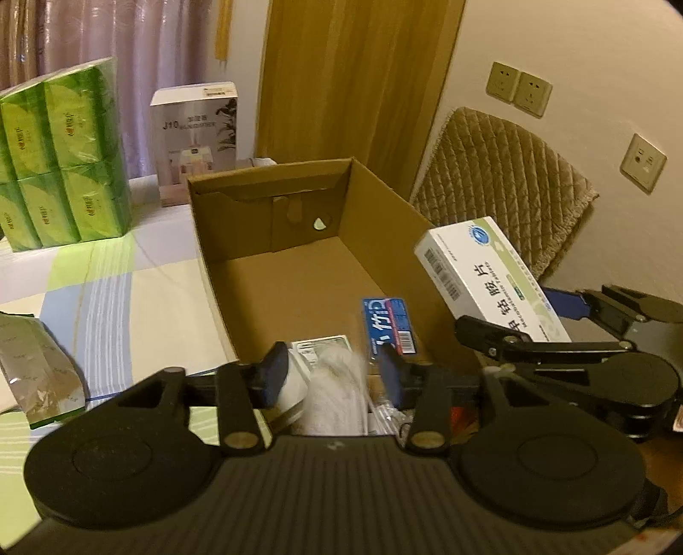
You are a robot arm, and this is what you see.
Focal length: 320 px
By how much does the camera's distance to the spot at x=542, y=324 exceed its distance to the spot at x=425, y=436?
0.117 metres
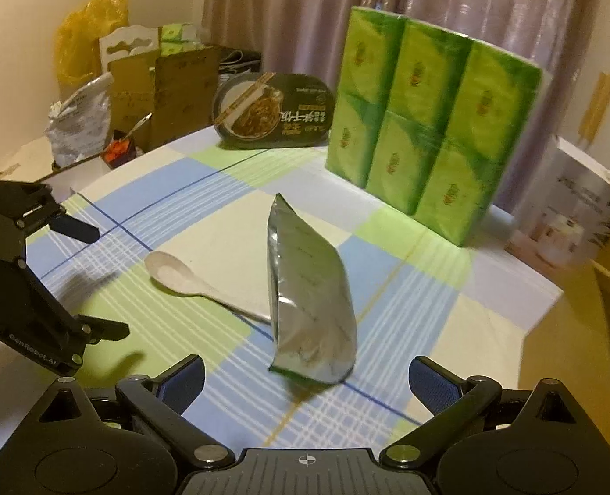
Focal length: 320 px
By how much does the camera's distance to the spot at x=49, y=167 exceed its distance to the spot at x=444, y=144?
0.543 metres
